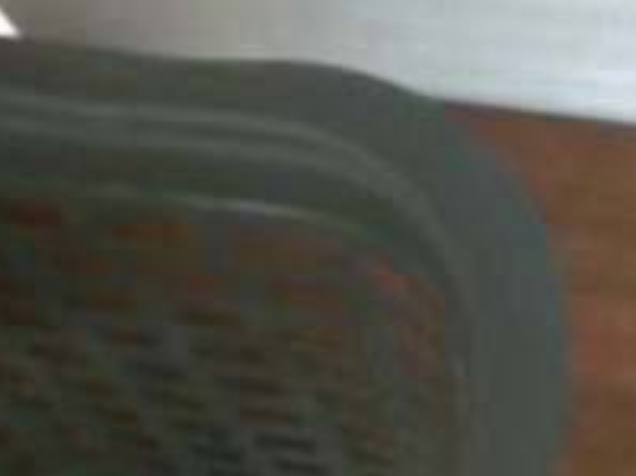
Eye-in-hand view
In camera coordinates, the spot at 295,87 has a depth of 235mm.
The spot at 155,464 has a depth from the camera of 450mm.
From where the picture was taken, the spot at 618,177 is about 528mm away.
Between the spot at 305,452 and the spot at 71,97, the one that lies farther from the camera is the spot at 305,452.
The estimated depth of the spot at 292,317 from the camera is 295mm.
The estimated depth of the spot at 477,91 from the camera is 573mm.
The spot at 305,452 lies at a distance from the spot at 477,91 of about 261mm.
